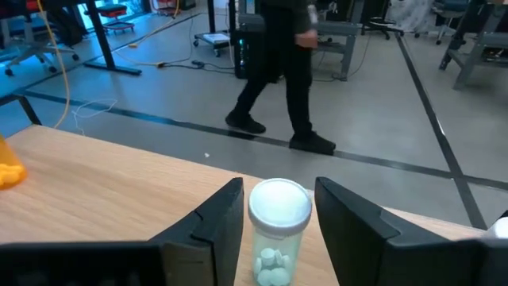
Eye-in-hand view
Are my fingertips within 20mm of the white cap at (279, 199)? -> Yes
